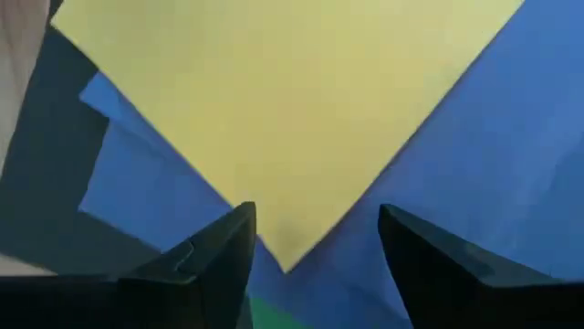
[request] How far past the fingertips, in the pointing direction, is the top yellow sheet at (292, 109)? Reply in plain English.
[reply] It's 46 millimeters.
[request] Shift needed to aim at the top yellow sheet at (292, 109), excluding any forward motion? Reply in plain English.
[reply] Shift it 11 millimeters to the left and 31 millimeters up.
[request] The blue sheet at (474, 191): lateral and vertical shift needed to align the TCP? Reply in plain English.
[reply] 58 millimeters to the right and 8 millimeters up, roughly.
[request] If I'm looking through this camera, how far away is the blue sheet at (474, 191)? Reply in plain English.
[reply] Around 110 millimeters.
